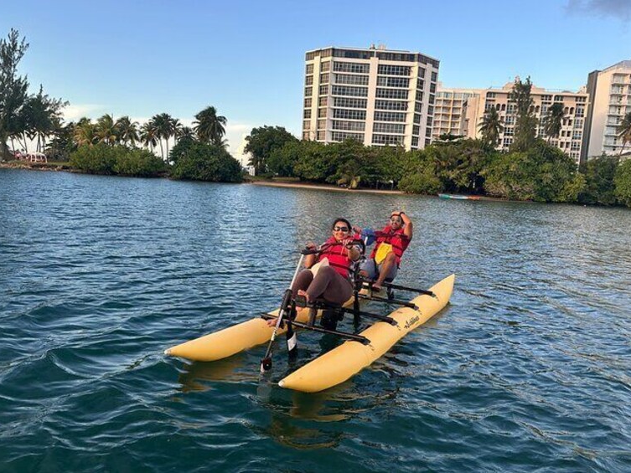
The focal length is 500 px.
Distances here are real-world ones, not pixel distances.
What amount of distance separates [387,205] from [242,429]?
54.8 m

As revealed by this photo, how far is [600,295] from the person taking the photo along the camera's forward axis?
57.0 ft

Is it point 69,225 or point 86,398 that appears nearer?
point 86,398

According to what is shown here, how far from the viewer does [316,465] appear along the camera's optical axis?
6.29 m

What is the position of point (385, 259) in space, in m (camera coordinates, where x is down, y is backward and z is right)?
(0.63, -13.50, 1.90)

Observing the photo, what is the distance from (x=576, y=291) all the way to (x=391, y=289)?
25.0ft

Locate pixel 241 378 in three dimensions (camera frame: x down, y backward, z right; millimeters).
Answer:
(2428, -8596, -1253)

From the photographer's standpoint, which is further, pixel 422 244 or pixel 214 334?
pixel 422 244

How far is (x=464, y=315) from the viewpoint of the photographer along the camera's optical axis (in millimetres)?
13906

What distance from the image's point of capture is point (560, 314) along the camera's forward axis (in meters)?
14.5

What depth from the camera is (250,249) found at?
2314 centimetres

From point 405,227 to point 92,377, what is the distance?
29.3 ft

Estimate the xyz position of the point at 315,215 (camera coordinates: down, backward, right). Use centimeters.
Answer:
(-175, -4229, 1)

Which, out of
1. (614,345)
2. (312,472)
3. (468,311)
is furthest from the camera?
(468,311)

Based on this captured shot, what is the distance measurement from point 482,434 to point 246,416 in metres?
3.47

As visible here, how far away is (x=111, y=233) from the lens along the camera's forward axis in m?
25.1

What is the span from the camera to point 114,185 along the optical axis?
72.1 meters

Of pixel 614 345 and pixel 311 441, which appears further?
pixel 614 345

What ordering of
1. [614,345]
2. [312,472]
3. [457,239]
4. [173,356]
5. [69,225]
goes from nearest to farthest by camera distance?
[312,472], [173,356], [614,345], [69,225], [457,239]

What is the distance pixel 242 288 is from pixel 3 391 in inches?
323

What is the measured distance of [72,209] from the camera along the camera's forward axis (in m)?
34.5

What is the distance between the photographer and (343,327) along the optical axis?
1217 centimetres

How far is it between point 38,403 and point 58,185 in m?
61.1
